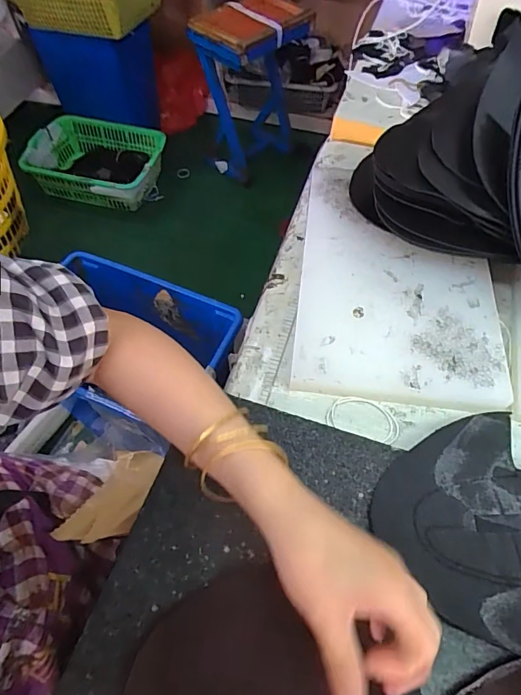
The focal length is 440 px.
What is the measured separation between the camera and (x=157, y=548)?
32.9 cm

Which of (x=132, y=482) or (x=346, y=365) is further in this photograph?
(x=132, y=482)

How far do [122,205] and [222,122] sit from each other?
0.46m

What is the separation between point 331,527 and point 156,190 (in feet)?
4.89

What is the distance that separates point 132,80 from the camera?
1.38 m

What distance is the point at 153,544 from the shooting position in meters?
0.33

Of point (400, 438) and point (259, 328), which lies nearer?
point (400, 438)

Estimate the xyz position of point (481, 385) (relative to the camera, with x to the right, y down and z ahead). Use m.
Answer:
(0.198, 0.034, 0.394)

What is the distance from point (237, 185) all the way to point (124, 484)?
138.4cm

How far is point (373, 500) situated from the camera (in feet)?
1.14

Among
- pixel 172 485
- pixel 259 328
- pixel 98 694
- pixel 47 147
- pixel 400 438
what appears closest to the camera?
pixel 98 694

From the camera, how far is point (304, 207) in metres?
0.56

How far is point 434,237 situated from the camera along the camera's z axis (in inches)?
17.30

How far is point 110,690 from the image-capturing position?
0.28 m

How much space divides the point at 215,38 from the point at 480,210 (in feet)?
3.71

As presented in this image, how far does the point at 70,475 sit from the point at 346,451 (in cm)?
30.6

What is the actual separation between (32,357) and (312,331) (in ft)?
0.79

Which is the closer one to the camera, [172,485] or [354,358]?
[172,485]

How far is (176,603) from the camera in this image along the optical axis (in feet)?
1.02

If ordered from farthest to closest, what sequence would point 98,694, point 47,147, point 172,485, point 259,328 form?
point 47,147 → point 259,328 → point 172,485 → point 98,694

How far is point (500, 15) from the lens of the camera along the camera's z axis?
573mm

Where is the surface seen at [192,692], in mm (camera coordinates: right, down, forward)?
(-43, 217, 278)

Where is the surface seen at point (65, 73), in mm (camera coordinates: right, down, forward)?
(-644, -904, 1458)
